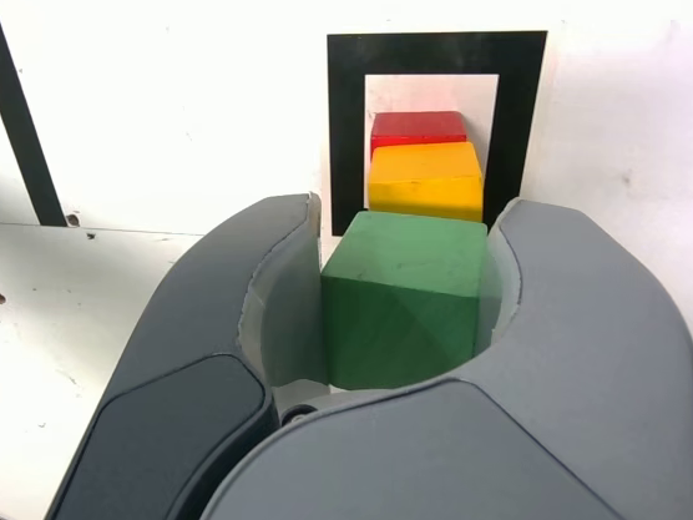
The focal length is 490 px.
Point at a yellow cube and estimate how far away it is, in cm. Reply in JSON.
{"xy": [426, 181], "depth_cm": 17.1}
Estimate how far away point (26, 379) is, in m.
0.391
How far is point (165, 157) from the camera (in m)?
0.272
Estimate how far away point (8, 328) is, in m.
0.364
